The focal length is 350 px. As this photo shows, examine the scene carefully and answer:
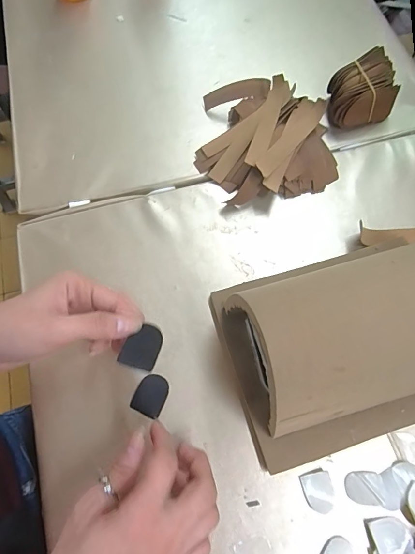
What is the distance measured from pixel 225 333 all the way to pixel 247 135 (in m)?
0.219

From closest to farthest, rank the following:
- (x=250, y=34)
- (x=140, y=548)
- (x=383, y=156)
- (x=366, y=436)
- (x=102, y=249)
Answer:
(x=140, y=548)
(x=366, y=436)
(x=102, y=249)
(x=383, y=156)
(x=250, y=34)

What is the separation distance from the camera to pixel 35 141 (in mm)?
414

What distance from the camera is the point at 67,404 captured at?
314mm

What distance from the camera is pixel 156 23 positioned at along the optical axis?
48.3 centimetres

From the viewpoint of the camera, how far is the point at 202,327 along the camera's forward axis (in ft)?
1.094

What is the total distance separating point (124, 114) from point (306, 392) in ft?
1.243

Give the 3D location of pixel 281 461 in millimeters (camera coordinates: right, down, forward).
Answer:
(60, 149, 285)

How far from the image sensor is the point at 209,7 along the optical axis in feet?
1.621

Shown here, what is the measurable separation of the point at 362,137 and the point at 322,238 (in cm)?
14.9

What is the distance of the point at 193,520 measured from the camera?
235 mm

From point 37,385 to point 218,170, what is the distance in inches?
11.13

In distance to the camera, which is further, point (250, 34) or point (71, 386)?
point (250, 34)

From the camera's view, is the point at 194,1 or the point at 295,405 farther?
the point at 194,1

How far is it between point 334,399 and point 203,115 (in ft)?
1.157

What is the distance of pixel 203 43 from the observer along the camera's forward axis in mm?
470

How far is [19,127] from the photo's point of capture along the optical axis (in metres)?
0.418

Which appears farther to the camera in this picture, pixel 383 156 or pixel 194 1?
pixel 194 1

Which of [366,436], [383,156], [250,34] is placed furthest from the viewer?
[250,34]

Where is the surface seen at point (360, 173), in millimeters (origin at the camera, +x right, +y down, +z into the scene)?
(172, -116, 398)

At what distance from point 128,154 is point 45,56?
202 mm

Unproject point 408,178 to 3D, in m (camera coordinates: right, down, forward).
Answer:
(0.226, -0.110, 0.396)

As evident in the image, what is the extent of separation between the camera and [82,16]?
0.495m
